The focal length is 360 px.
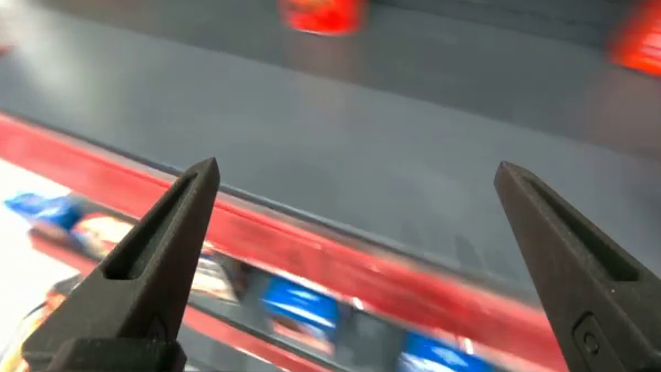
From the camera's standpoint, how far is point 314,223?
232 mm

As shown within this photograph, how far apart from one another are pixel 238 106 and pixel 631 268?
0.274 metres

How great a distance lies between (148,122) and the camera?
28.6cm

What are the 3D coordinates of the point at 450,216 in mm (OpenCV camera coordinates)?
(78, 20, 237)

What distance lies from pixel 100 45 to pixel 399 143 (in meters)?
0.300

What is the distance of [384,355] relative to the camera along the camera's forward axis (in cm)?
52.8

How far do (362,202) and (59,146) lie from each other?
235 mm

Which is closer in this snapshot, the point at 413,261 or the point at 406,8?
the point at 413,261

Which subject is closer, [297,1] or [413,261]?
[413,261]

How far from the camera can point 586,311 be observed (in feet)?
0.254

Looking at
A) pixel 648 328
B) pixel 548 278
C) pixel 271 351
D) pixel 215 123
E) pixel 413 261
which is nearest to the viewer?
pixel 648 328

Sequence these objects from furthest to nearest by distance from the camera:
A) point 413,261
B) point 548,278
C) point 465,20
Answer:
1. point 465,20
2. point 413,261
3. point 548,278

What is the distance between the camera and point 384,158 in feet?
0.873

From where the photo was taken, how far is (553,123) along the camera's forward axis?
0.291m

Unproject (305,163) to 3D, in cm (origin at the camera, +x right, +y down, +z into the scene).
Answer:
(-1.8, -1.6, 26.2)

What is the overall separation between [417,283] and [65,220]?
0.593m

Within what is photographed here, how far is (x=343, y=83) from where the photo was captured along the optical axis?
12.45 inches

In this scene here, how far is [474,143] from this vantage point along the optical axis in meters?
0.276

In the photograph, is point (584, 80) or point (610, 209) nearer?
point (610, 209)

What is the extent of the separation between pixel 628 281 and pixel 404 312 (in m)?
0.170

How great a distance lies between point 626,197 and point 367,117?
192 mm

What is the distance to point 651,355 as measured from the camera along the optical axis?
0.204ft

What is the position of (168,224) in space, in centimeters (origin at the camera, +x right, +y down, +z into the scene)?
(-4.0, 0.9, 9.0)
